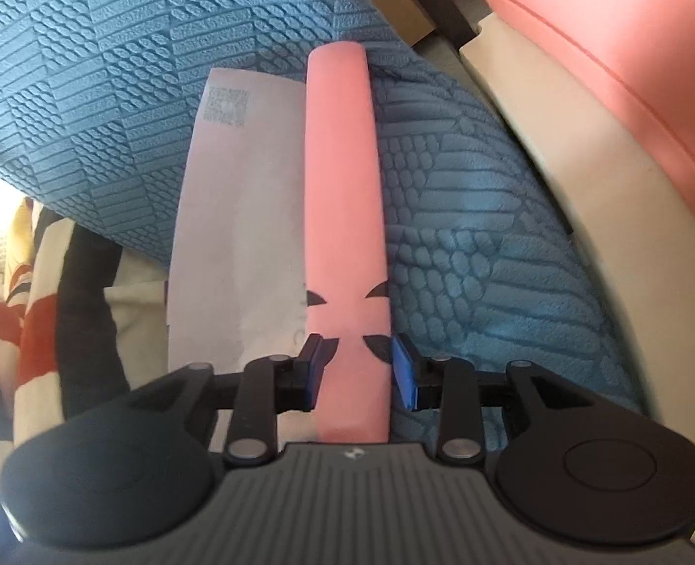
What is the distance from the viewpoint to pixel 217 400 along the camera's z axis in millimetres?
87

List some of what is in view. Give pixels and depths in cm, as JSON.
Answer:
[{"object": "pink tube", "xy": [345, 208], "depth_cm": 16.2}]

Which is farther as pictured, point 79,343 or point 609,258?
point 79,343

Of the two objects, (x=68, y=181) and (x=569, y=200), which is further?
(x=68, y=181)

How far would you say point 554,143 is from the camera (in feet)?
0.51

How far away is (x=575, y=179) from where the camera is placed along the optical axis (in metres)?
0.15

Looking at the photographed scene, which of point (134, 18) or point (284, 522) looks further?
point (134, 18)

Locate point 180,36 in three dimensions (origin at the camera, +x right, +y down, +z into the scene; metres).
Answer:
(-0.123, -0.178, 0.198)

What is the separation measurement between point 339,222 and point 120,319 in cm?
29.7

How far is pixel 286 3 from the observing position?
0.625ft

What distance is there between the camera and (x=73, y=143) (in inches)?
9.62

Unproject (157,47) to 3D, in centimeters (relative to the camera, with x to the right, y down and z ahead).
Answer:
(-14.4, -17.4, 20.0)

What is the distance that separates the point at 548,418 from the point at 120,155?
0.35 m

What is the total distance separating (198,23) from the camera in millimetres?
192

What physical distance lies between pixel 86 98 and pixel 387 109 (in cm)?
25.1

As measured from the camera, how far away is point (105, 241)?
1.135 feet

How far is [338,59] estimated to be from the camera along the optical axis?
0.20m

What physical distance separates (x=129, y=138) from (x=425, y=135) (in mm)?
250
